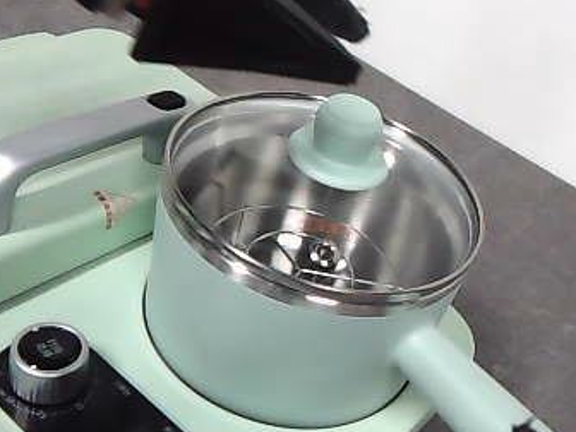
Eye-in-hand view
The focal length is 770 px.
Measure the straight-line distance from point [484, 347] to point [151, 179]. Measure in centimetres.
25.7cm.

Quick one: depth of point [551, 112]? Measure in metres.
0.743m.

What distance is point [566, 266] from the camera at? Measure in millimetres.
630mm.

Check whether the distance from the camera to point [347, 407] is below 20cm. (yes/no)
No.

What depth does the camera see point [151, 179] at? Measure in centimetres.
44.4cm.

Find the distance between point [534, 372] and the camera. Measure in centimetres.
52.1cm.

